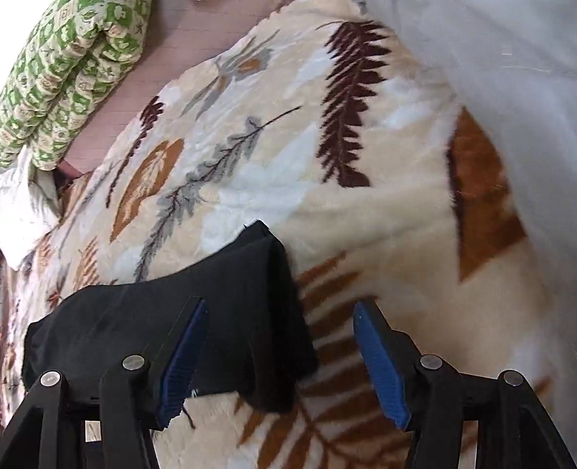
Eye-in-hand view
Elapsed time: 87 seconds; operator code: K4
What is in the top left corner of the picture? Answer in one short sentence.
It is a bunched, padded-looking piece of fabric with a green and white pattern.
Please tell me the depth of pixel (476, 153) as seen from the camera. (in millimetres) Leave out the unit.
144
Please tell me the depth of pixel (237, 95) as seen from the camera. (in millimetres) Leave out the unit.
316
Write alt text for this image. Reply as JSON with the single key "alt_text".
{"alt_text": "Dark cloth on a leaf-patterned sheet, seen from above a gripper with two blue-padded fingers"}
So how far away from us is the green pillow @ (84, 39) in this picture in millimetres? Leave out the unit.
282
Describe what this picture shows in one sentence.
A gripper with blue pads is held over a piece of dark cloth lying on a cream sheet with a brown and grey leaf print.
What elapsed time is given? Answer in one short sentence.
The elapsed time is 87 seconds.
Ranking pixel (373, 160) and pixel (265, 413) by distance from the camera, which comes out farther?
pixel (373, 160)
